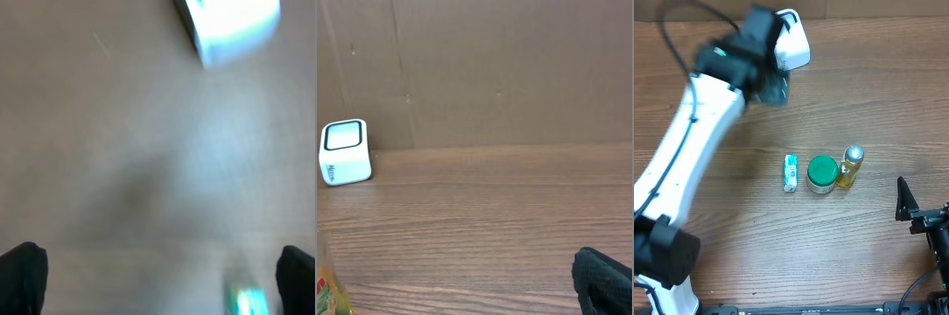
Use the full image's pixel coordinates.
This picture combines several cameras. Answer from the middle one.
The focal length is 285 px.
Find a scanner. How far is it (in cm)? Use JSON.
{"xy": [346, 150], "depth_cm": 52.2}
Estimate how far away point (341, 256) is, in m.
0.362
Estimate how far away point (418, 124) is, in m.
0.629
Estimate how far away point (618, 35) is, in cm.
49.0
